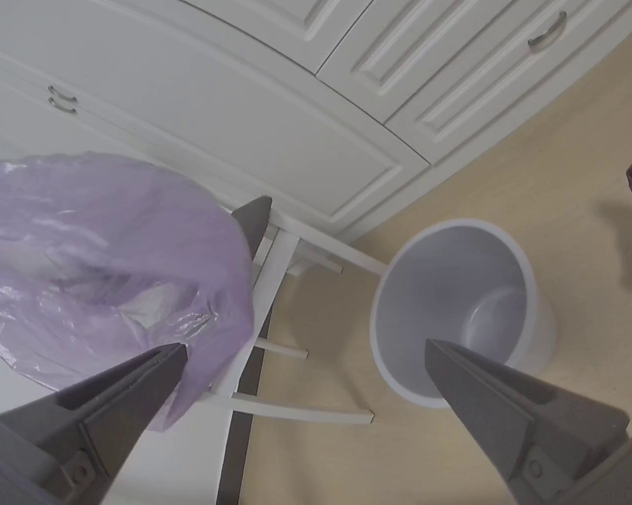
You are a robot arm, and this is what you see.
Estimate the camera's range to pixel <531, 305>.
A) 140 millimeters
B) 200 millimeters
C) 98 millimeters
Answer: B)
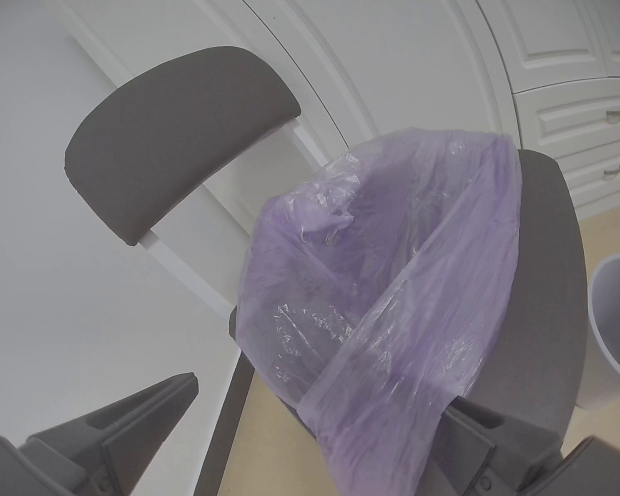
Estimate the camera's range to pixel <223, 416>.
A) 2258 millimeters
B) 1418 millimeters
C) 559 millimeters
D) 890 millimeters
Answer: C)
